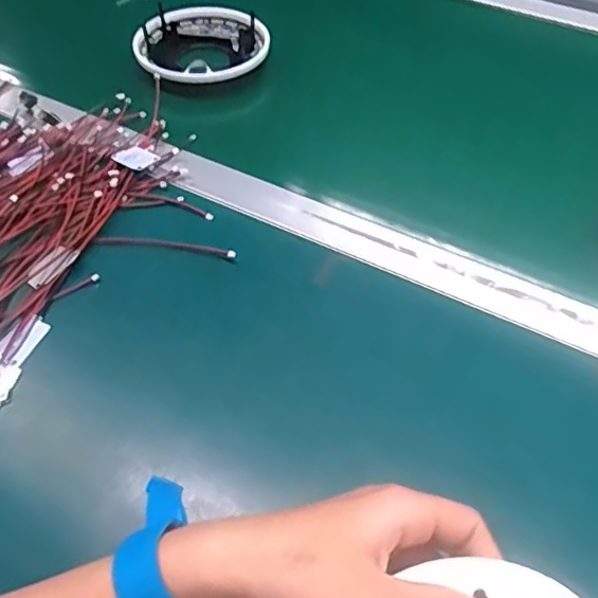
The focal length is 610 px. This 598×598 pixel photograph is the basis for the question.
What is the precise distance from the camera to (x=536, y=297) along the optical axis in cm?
42.4

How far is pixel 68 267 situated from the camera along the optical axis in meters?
0.44

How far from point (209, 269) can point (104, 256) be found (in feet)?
0.26

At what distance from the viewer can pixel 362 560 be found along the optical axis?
22.3 centimetres

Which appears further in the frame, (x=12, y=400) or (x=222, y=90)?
(x=222, y=90)

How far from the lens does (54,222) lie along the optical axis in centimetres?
46.1

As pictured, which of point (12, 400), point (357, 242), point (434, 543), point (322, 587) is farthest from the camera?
point (357, 242)

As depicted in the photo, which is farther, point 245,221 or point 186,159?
point 186,159

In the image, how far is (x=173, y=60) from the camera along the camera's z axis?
0.61m

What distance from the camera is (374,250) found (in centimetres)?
45.0

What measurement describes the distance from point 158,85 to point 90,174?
12.3 cm

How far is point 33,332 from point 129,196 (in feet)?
0.45

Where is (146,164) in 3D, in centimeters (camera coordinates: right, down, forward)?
(-12.6, -11.1, 50.2)

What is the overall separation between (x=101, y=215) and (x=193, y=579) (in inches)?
12.44

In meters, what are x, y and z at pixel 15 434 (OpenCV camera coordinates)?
(-0.171, 0.082, 0.364)

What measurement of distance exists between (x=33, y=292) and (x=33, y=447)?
0.370 ft

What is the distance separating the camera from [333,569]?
220 millimetres

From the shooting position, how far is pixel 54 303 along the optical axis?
16.60 inches

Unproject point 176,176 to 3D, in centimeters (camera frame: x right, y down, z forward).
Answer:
(-10.1, -10.0, 49.9)

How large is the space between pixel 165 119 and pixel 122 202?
0.346 feet

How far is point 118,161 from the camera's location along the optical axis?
0.50m

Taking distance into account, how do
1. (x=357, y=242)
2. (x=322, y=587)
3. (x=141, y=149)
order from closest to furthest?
1. (x=322, y=587)
2. (x=357, y=242)
3. (x=141, y=149)

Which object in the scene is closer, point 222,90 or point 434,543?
point 434,543
